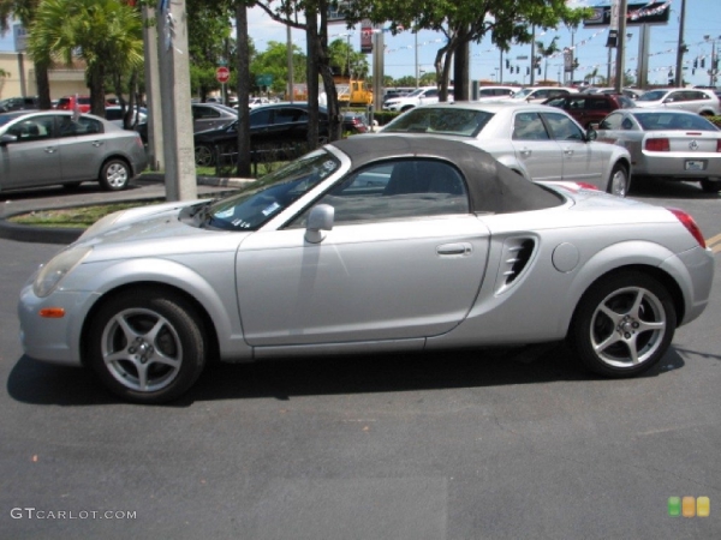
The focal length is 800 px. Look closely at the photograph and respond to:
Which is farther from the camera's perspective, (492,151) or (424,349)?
(492,151)

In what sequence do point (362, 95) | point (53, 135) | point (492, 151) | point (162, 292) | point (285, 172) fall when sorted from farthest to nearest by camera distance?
point (362, 95), point (53, 135), point (492, 151), point (285, 172), point (162, 292)

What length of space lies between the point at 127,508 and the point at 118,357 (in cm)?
124

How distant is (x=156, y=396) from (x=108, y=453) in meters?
0.60

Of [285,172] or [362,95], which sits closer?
[285,172]

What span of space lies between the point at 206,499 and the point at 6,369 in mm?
2412

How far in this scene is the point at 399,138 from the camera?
5.36m

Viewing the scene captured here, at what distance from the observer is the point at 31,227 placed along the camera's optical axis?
992cm

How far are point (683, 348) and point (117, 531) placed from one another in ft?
13.7

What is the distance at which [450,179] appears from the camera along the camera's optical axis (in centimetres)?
507

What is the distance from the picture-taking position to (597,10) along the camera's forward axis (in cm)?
5197

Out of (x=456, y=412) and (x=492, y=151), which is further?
(x=492, y=151)

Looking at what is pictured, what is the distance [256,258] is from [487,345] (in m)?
1.53

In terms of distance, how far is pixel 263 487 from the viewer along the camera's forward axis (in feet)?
12.4

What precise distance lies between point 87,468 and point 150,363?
839 mm

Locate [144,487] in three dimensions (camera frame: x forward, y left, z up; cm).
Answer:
(380, 102, -103)

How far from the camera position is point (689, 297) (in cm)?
513

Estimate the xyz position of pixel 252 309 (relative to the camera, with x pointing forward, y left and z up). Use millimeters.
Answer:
(4664, 625, -227)

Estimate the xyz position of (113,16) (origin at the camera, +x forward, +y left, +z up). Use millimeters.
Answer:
(18141, 5580, 5743)

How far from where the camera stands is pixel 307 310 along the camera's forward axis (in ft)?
15.4

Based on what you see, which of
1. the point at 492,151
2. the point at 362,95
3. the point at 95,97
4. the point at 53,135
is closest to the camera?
the point at 492,151

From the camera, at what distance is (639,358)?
5.14 meters

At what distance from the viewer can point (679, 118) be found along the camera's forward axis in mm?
14305
